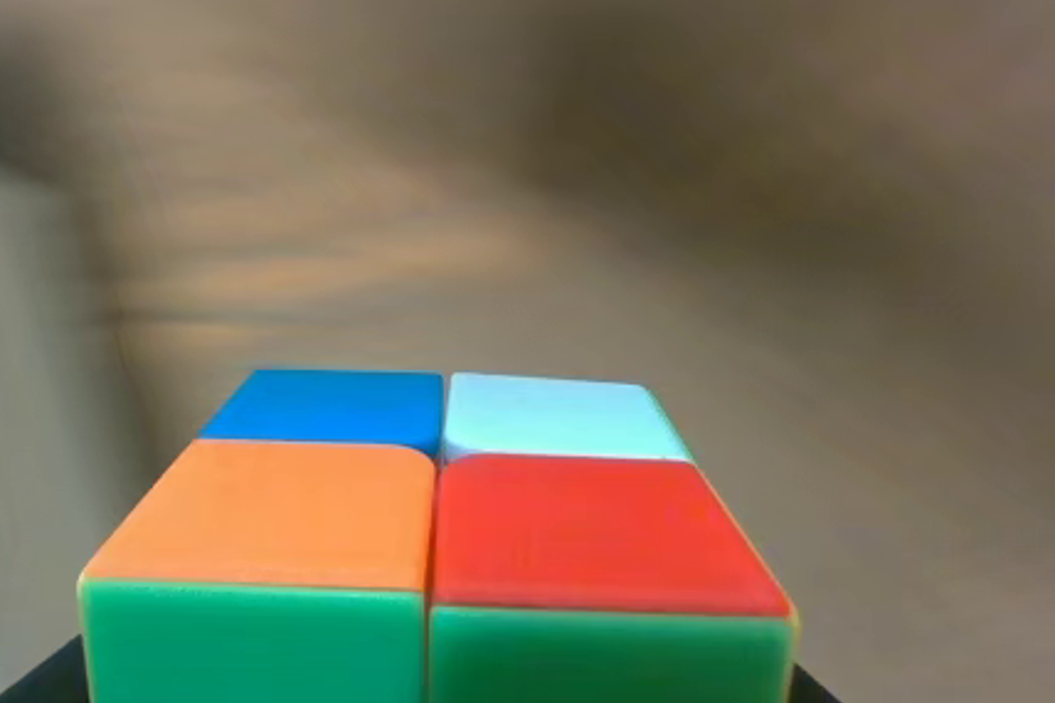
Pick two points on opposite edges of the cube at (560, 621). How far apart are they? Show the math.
Real size ≈ 2.4 cm
Endpoints: (433, 618), (795, 627)
Apparent size = √((795 − 433)² + (627 − 618)²) = 362 px
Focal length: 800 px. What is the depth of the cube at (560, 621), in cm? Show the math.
Depth = focal length × real size ÷ apparent size = 800 × 2.4 ÷ 362 = 5.3 cm
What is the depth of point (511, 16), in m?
0.270
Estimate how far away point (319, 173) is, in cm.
27.5
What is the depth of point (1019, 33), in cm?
24.9
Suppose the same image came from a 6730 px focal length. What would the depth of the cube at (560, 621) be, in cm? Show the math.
Depth = focal length × real size ÷ apparent size = 6730 × 2.4 ÷ 362 = 44.6 cm
